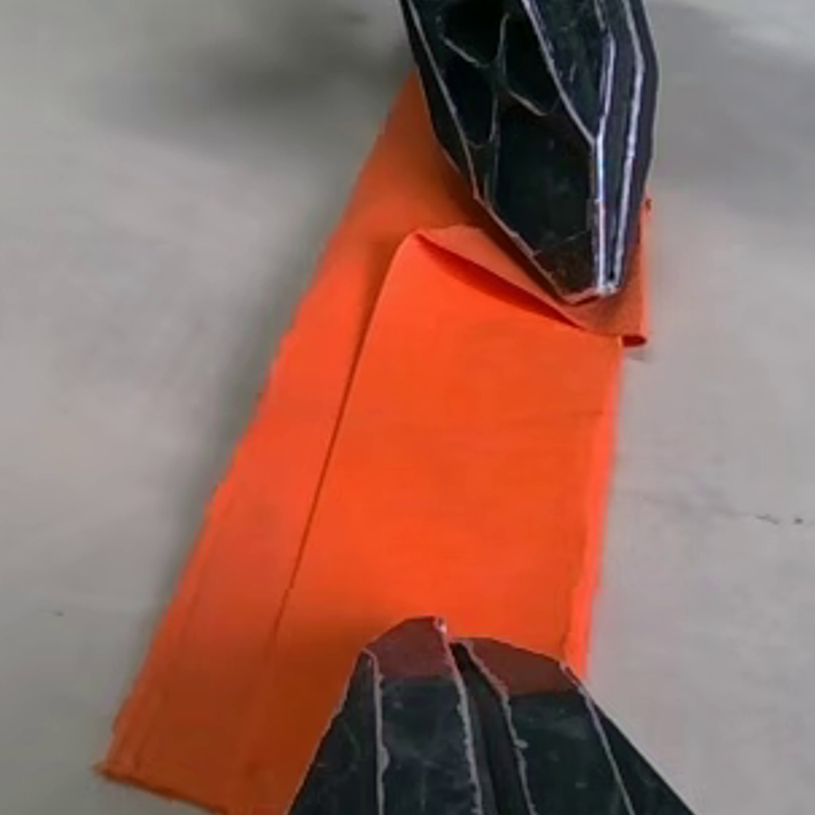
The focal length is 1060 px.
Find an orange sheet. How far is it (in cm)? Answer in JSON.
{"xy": [420, 463], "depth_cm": 12.1}
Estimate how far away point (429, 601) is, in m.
0.112
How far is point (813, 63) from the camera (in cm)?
17.0
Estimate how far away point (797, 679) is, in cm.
11.3
